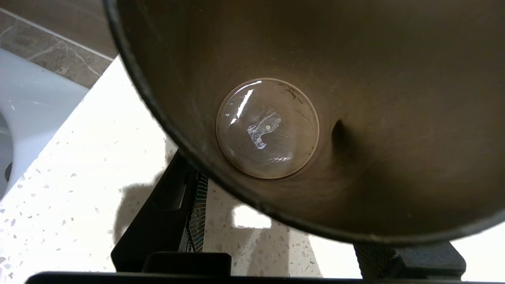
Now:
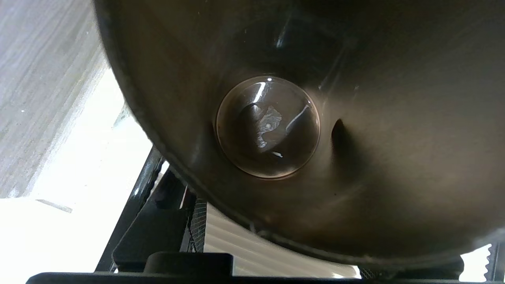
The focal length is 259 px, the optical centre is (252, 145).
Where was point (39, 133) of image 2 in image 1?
out of view
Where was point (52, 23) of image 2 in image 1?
out of view
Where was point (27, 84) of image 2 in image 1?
out of view
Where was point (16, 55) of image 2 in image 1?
out of view
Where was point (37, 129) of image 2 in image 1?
out of view
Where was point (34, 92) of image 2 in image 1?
out of view
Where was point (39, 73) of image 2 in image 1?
out of view
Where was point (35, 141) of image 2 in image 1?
out of view
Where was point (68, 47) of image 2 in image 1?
out of view
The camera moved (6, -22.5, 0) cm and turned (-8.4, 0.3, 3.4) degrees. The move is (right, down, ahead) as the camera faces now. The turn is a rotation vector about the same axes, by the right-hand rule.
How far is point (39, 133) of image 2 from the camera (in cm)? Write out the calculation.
Match in image 1: out of view, so can't triangulate
Estimated depth ~ 13.3 cm
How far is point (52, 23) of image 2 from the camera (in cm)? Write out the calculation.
Match in image 1: out of view, so can't triangulate
Estimated depth ~ 11.9 cm
